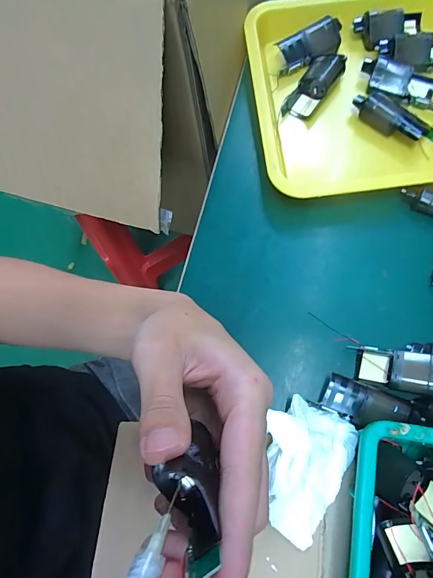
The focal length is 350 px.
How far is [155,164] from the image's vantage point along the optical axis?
1.201 feet

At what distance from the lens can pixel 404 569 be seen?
203 mm

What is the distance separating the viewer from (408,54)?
0.446 meters

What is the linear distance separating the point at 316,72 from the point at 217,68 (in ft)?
0.430

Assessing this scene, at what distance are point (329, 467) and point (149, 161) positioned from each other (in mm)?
333

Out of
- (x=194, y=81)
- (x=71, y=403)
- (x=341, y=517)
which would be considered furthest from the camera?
(x=71, y=403)

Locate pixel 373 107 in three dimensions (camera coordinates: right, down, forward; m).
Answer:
(0.179, -0.196, 0.408)

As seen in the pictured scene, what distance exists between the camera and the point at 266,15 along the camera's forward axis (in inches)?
18.51

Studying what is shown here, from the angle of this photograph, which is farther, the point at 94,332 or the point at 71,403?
the point at 71,403

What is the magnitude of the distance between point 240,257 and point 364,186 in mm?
146

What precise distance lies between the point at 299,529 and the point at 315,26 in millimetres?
550

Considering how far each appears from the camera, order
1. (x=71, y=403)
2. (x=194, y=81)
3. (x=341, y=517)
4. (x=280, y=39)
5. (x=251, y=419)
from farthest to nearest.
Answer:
(x=280, y=39)
(x=71, y=403)
(x=194, y=81)
(x=341, y=517)
(x=251, y=419)

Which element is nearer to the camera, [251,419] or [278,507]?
[251,419]

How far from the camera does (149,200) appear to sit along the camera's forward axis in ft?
1.256

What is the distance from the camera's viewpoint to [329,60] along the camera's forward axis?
44.2 cm

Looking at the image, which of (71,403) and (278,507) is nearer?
(278,507)

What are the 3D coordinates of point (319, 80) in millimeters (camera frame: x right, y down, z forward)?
(122, -231, 431)

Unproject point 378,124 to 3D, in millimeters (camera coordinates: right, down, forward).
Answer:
(189, -181, 413)

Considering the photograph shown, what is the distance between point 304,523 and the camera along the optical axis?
262mm

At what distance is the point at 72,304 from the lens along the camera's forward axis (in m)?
0.261

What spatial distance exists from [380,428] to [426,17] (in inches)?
20.24

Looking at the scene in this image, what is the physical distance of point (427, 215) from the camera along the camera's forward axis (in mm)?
374

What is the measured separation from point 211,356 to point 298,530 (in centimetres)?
20.8
